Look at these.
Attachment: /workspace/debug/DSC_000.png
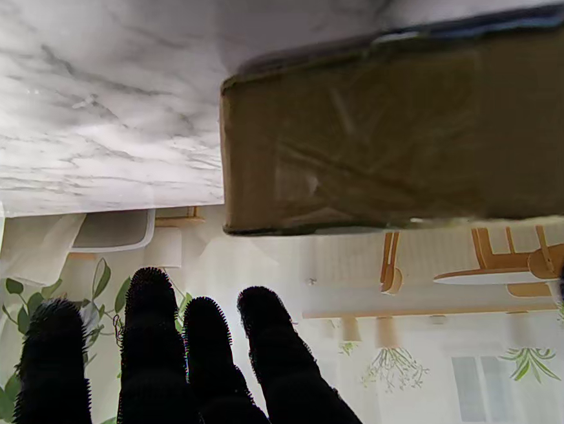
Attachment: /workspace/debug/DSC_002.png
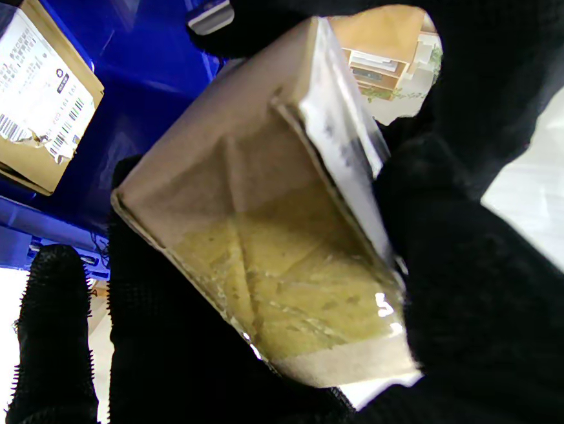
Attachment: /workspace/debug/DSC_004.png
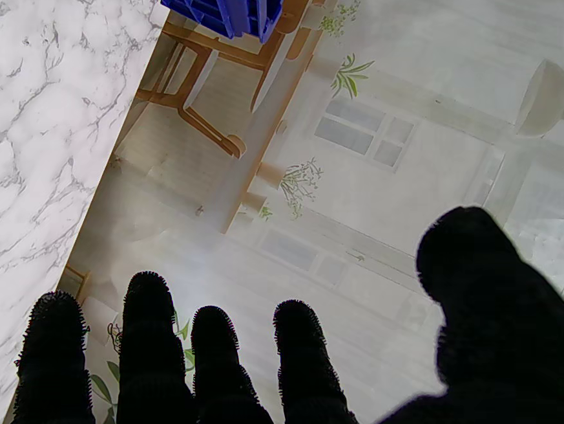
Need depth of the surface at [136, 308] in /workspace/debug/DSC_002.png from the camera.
4.0 inches
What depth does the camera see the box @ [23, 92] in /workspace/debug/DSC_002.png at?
8.9 inches
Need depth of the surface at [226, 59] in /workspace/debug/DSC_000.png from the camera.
3.5 inches
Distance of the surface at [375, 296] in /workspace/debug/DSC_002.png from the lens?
3.5 inches
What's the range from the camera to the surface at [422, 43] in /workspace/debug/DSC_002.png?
35.8 inches
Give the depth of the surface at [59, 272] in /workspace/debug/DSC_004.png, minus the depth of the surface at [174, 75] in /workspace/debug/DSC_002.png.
6.4 inches
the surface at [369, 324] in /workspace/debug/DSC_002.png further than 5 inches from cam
no
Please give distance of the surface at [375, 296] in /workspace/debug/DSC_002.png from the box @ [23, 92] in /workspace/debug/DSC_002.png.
10.5 inches
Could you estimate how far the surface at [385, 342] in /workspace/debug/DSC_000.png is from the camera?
23.8 inches
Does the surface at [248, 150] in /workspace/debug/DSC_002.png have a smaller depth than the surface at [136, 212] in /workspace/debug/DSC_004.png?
yes
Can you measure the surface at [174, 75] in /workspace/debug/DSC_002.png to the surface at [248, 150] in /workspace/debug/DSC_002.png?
11.0 inches
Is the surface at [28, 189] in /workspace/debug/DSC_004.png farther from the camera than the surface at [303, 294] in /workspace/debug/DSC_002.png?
yes
